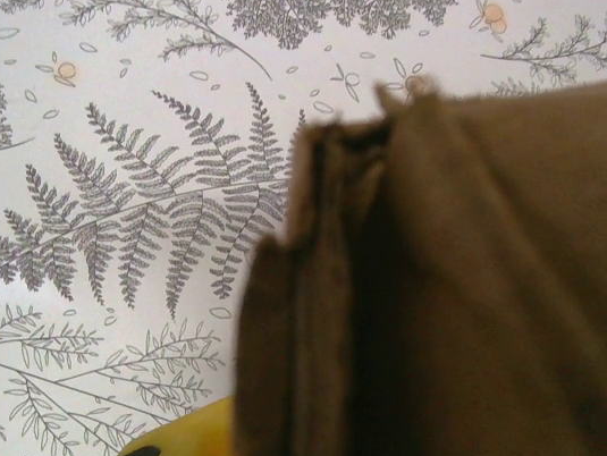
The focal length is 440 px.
**quick q: the surface at <15, 427> under 40 centimeters from the cam? Return a boolean.**
true

**Are the camera and the surface at <180, 111> separated by more than 10 centimeters? Return a boolean.**
true

**Please report the distance between the lens and the surface at <212, 275>. (in cm)**
19.4

**The surface at <87, 344> closer than the surface at <224, 23>? Return a boolean.**
true

**I'd like the distance from the camera to the surface at <76, 155>. (in cm)**
19.4

**What distance is there between the surface at <19, 360> and the surface at <87, 344>, in cm?**
2.7

**Give me the depth of the surface at <19, 360>. (in cm)**
18.0

